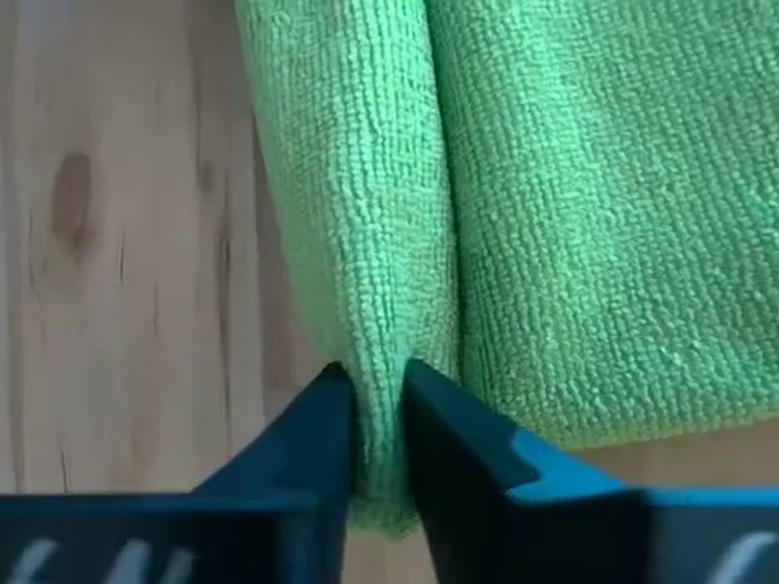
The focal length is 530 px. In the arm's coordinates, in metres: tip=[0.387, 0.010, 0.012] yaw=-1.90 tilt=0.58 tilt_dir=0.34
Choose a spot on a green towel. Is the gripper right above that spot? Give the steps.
Green towel: at (630, 120)
Where the gripper would land: (380, 383)
Offset right in the image ~ 0.050 m
Offset up in the image ~ 0.057 m
Image right, in the arm's axes = (cos(yaw), sin(yaw)) = (cos(-1.90), sin(-1.90)) = (-0.323, -0.946)
Image up, in the arm's axes = (-sin(yaw), cos(yaw)) = (0.946, -0.323)
Move = offset right * image right + offset up * image up = 0.050 * (-0.323, -0.946) + 0.057 * (0.946, -0.323) = (0.038, -0.066) m
Target = tip + move = (0.387, 0.010) + (0.038, -0.066) = (0.425, -0.056) m
Length of the move = sqrt(0.038**2 + (-0.066)**2) = 0.076 m
Lined up (within 0.02 m)? 0.076 >= 0.02, so no
